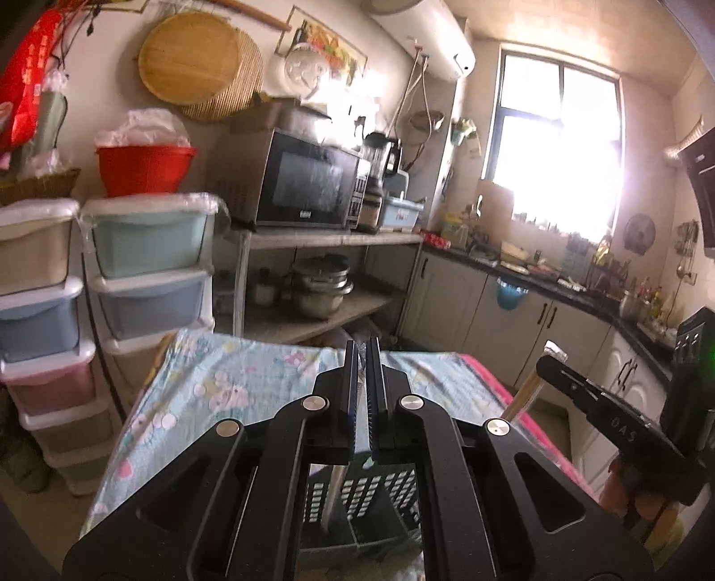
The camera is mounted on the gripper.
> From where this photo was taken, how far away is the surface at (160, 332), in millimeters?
around 556 mm
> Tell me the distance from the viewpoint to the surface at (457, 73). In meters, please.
around 1.368 m
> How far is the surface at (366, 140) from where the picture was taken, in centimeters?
around 104.2 cm
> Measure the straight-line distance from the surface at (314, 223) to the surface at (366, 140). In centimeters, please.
around 48.4 cm
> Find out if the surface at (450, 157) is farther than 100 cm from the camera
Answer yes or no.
yes
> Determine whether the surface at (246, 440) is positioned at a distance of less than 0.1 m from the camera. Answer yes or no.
yes
